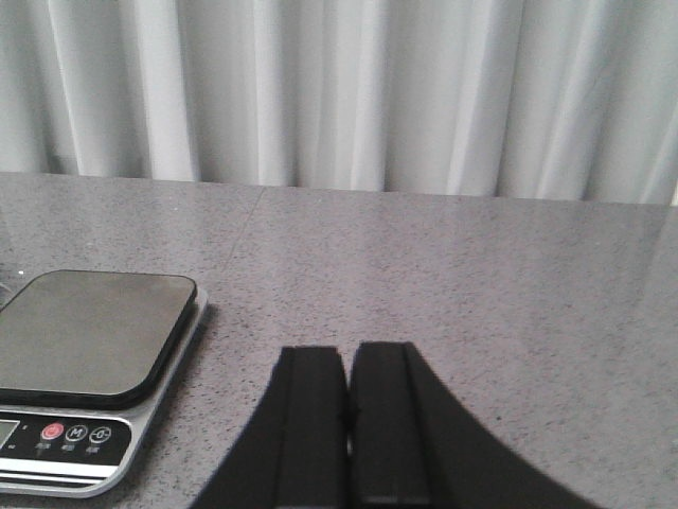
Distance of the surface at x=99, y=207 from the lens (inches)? 25.8 inches
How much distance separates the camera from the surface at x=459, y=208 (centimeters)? 68.7 centimeters
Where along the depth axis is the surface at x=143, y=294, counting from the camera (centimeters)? 42.1 centimeters
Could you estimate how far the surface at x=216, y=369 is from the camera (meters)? 0.399 meters
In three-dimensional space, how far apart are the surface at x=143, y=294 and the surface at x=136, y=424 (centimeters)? 12.6 centimeters
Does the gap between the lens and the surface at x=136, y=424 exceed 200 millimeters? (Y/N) Y
